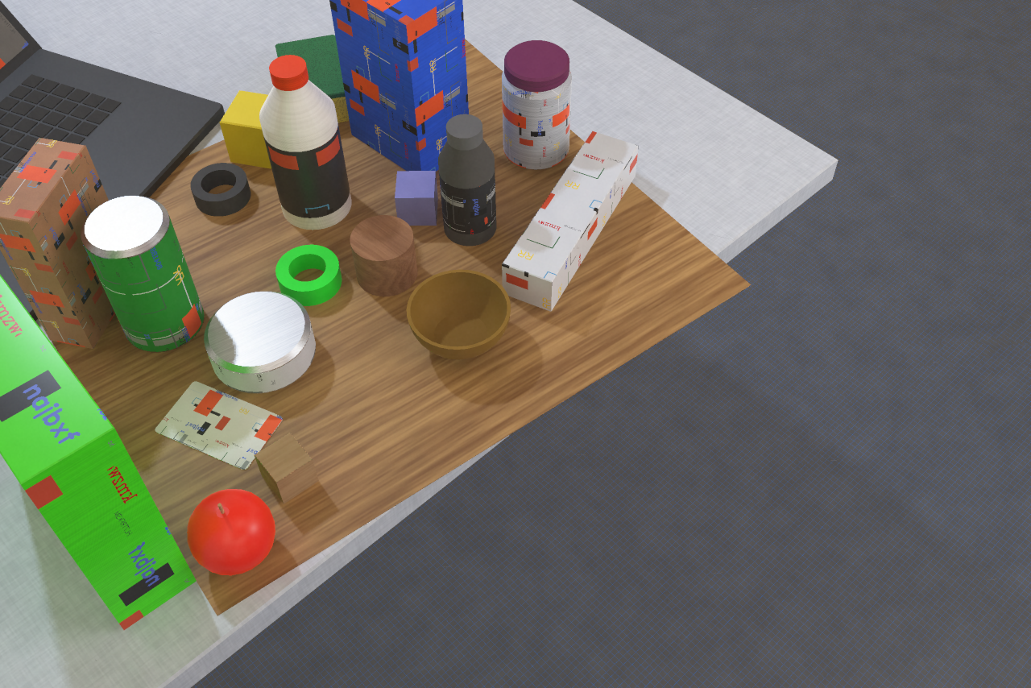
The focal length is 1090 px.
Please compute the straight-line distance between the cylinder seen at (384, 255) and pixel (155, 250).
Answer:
Approx. 18.3 cm.
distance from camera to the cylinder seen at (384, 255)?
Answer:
Approx. 90.6 cm.
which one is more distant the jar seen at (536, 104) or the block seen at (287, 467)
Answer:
The jar.
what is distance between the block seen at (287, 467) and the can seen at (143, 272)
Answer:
Approx. 18.7 cm.
